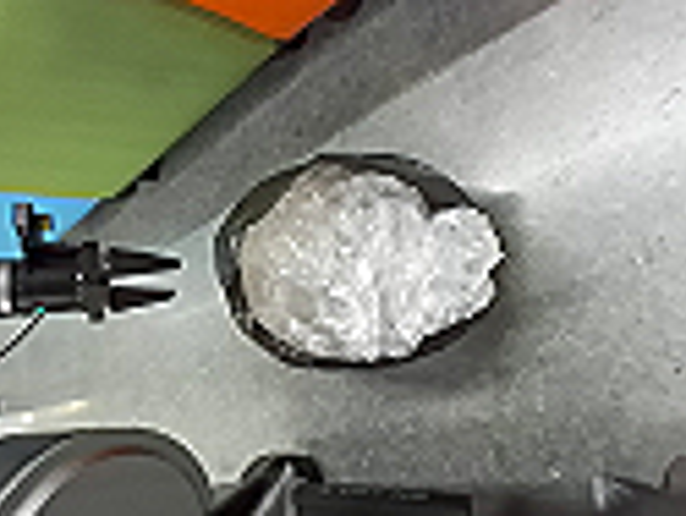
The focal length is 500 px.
How far off is the spot at pixel (x=46, y=79) from whoever took this picture? (in millimetres)
690
If you measured straight from the spot at pixel (x=353, y=392) to the spot seen at (x=364, y=260) with a ruler, what would you get? (in millimetres)
293
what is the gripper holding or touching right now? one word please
nothing
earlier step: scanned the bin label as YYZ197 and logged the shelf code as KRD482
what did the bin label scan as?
the bin label scanned as YYZ197.
Please compare the spot at pixel (x=414, y=200) and the spot at pixel (x=353, y=392) and say which is nearer to the camera.
spot at pixel (x=414, y=200)
How far does the camera sit from the spot seen at (x=364, y=260)? (in millimetres)
541
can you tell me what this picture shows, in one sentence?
a black two-fingered gripper points at a dark round container filled with something crinkly and whitish on a speckled grey surface, with a green, orange and blue area in the top left.
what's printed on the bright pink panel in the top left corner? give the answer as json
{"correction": "the panel in the top left isn't pink, it's mostly green with some orange and blue"}
